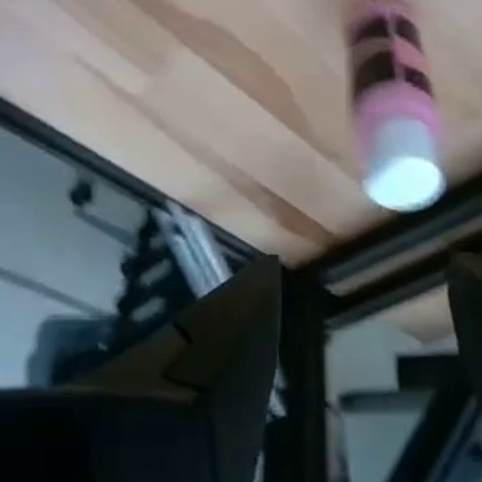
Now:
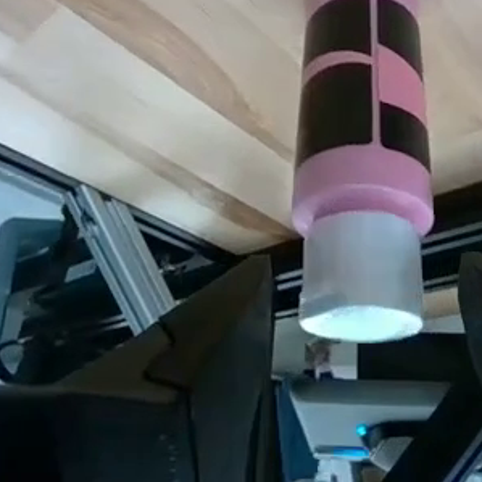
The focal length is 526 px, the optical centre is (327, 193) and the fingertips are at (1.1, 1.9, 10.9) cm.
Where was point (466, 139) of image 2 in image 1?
[467, 129]
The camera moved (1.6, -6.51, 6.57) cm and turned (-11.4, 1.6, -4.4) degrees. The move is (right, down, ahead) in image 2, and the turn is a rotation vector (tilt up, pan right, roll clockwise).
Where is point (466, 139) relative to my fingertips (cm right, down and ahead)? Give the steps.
Match in image 1: (467, 129)
Lens distortion: small
Without the rotation = (467, 129) rotated by (11.4, -1.6, 4.4) degrees = (466, 31)
Parallax in y = 31 - 139 = -108 px
Pixels from centre = 31 - 193 = -162 px
Depth = (focal length * move down - pixels from centre * move ahead) / parallax = (526 * (-6.51) - (-162) * 6.57) / (-108) = (-3424.26 - (-1064.34)) / (-108) = -2359.92 / (-108) = 21.9 cm
Right of the camera = (x - centre x) * depth / focal length = (466 - 327) * 21.9 / 526 = 5.8 cm
Down from the camera = (y - centre y) * depth / focal length = (139 - 193) * 21.9 / 526 = -2.2 cm
Offset = (right, down, depth) - fingertips = (5.8, -2.2, 21.9) - (1.1, 1.9, 10.9) = (4.7, -4.1, 11.0) cm
If I closed now, would that point be between the fingertips? no
